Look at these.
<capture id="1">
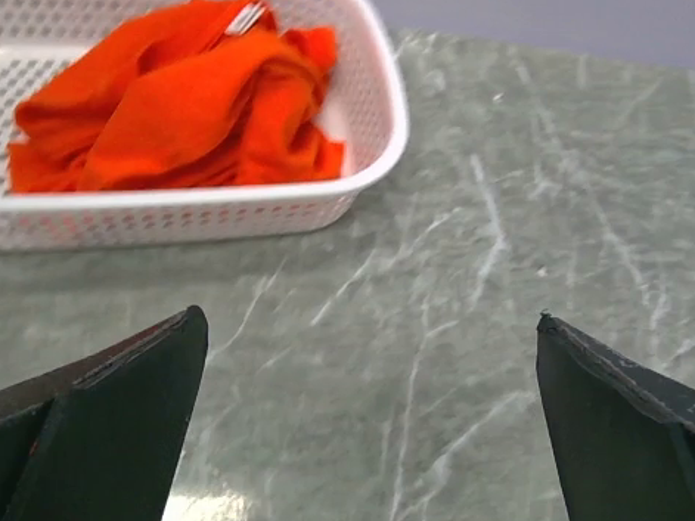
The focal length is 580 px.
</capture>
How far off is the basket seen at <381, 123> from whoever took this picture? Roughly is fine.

I'd say 0.43 metres.

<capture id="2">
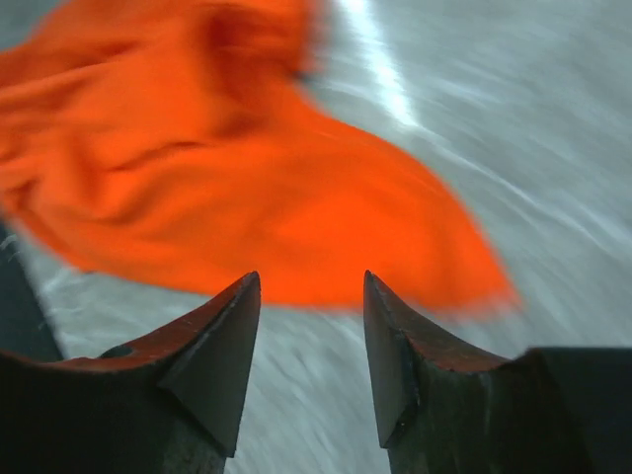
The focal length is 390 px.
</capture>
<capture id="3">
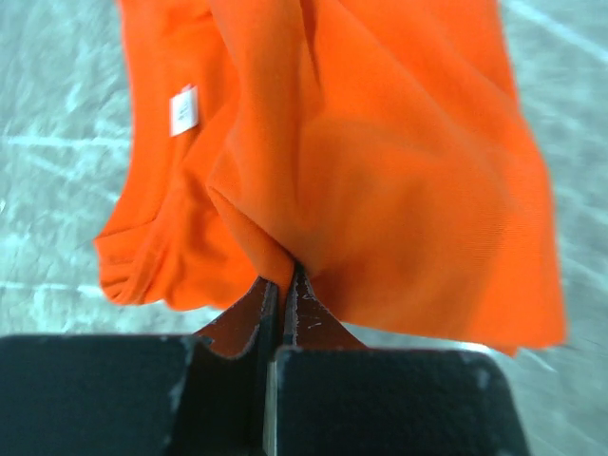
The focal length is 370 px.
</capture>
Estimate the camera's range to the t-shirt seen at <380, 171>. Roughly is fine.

Close to 0.16 metres.

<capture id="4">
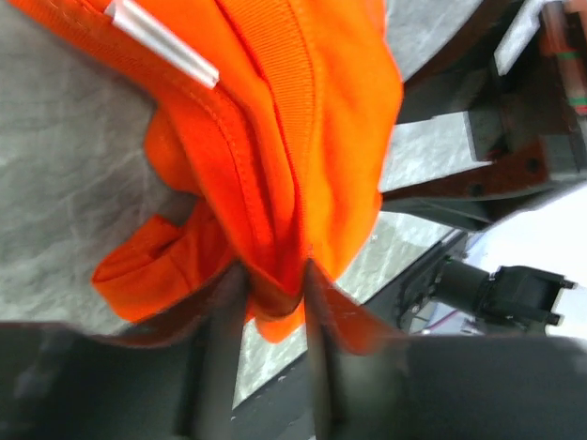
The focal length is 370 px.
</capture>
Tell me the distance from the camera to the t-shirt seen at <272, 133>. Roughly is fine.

It's about 0.13 metres away.

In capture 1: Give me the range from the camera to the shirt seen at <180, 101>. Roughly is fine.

0.35 metres or so.

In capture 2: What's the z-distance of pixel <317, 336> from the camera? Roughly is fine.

It's 0.29 metres away.

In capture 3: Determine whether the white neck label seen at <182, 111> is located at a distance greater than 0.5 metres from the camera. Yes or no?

No

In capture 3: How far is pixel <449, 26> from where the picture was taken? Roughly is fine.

It's 0.19 metres away.

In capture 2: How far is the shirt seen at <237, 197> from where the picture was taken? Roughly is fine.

0.26 metres from the camera.

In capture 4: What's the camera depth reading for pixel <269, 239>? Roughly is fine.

It's about 0.14 metres away.

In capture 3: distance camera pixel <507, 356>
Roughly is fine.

About 0.20 metres from the camera.

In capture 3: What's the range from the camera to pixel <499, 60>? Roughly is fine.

Roughly 0.19 metres.

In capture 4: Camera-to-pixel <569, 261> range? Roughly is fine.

Roughly 0.65 metres from the viewpoint.

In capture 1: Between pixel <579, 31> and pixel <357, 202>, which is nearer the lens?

Pixel <357, 202>, it seems.

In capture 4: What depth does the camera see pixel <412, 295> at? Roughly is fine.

It's about 0.46 metres away.

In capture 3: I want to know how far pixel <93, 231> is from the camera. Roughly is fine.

Roughly 0.24 metres from the viewpoint.

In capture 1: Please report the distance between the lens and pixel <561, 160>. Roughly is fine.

About 0.54 metres.

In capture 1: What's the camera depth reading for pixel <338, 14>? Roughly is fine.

Close to 0.48 metres.

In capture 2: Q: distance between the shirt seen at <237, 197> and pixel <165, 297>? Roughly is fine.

Estimated: 0.12 metres.

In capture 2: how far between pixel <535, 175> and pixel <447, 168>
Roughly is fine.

roughly 0.06 metres

